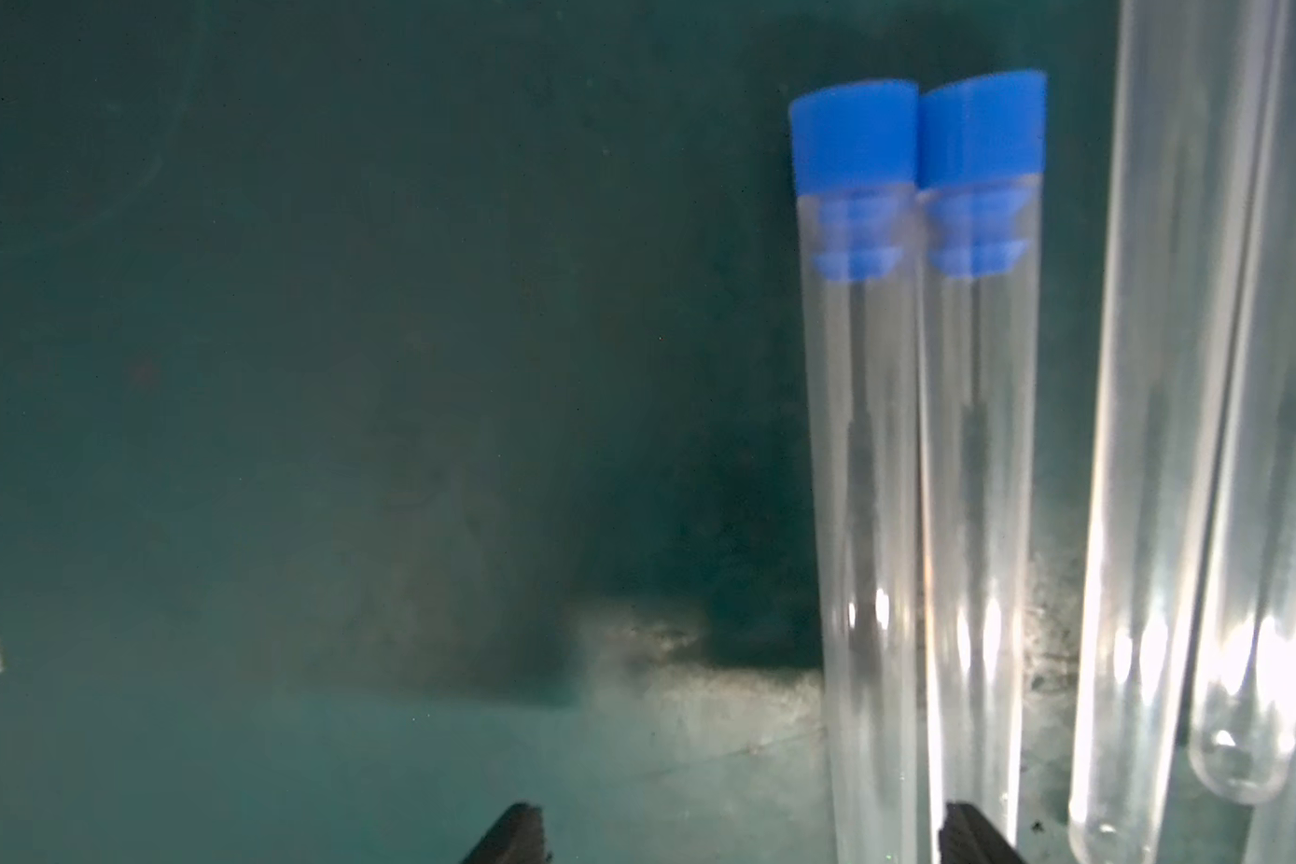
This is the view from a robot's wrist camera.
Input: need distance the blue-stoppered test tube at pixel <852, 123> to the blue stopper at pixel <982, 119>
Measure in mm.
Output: 15 mm
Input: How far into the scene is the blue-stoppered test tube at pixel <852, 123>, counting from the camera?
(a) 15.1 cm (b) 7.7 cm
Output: (b) 7.7 cm
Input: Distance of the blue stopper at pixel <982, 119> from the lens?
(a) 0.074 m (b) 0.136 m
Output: (a) 0.074 m
